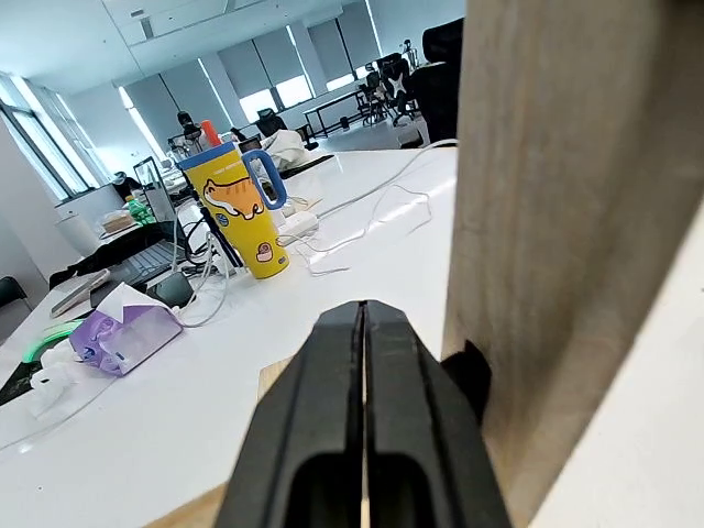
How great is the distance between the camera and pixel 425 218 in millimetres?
542

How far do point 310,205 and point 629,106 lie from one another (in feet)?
2.761

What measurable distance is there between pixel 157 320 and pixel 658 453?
54.2cm

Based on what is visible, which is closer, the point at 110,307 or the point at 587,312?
the point at 587,312

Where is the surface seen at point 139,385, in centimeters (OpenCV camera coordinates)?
(-27.8, 12.2, 42.2)

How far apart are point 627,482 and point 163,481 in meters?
0.324

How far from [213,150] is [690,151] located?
0.519 metres

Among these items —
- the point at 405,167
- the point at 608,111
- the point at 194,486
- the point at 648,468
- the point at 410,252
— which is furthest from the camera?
the point at 405,167

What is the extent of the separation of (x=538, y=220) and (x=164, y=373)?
0.474m

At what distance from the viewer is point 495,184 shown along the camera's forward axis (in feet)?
0.236

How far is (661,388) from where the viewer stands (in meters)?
0.199

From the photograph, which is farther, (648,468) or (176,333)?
(176,333)

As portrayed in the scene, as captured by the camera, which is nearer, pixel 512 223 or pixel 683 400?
pixel 512 223

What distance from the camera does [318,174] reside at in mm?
1166

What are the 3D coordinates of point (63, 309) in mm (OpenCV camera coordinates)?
(-730, 52, 822)

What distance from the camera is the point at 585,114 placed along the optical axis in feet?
0.170

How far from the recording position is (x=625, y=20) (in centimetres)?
4.9

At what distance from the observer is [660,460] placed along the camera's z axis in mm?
169

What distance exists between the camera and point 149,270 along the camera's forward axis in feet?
2.743

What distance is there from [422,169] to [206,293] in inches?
21.08

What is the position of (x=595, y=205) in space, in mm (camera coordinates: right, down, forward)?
(39, -14, 56)

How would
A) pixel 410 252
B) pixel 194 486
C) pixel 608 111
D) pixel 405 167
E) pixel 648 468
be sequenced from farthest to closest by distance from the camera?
pixel 405 167, pixel 410 252, pixel 194 486, pixel 648 468, pixel 608 111

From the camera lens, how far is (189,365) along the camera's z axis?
418 millimetres
